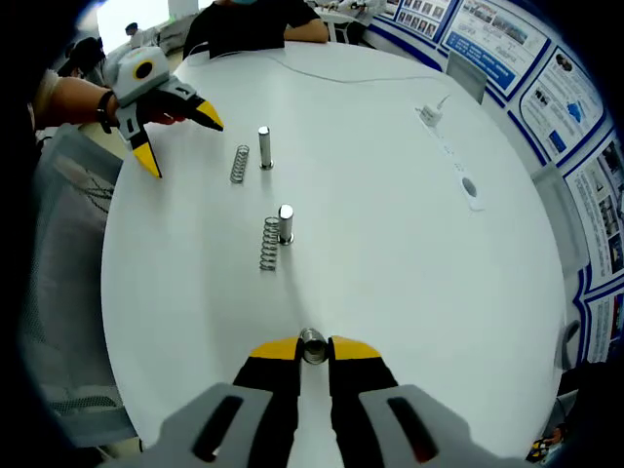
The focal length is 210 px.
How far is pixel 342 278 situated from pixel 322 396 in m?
0.123

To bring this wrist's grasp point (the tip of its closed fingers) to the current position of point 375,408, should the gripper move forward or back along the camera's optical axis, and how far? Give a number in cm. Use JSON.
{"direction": "back", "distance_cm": 8.0}

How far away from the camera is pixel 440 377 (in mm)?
174

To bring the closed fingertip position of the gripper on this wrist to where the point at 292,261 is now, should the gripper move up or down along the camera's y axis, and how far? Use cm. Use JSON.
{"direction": "up", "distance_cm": 4.1}

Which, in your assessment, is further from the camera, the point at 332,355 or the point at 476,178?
the point at 476,178

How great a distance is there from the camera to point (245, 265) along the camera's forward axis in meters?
0.193

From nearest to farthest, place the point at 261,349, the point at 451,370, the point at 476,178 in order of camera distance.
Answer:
1. the point at 261,349
2. the point at 451,370
3. the point at 476,178

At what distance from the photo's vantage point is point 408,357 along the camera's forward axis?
0.593 feet

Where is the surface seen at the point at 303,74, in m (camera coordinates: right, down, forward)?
(-0.026, -0.360, 0.338)

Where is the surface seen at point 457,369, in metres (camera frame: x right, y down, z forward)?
(0.184, 0.165, 0.179)

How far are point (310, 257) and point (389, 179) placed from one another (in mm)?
153

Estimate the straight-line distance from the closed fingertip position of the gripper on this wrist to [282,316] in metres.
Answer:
0.066

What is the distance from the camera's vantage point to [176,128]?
245 millimetres

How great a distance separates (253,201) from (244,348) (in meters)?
0.153

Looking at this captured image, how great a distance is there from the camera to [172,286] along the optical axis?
0.566 ft

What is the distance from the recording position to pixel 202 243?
19.3 cm

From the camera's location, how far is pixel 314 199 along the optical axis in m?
0.228

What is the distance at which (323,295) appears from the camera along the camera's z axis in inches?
7.61

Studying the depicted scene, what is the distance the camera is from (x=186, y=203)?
0.205m

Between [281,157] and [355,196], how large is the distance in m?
0.105

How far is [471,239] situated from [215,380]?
0.374m

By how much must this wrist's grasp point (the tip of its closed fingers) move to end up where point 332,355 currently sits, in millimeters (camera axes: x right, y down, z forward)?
(4, -6, -37)

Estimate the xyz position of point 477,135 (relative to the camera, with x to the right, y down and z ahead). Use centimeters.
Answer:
(45.7, -30.0, 38.8)

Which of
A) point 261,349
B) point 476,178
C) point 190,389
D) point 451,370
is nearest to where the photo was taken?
point 261,349

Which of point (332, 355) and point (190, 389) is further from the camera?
point (190, 389)

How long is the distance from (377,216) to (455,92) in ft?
2.578

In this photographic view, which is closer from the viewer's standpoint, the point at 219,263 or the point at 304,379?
the point at 304,379
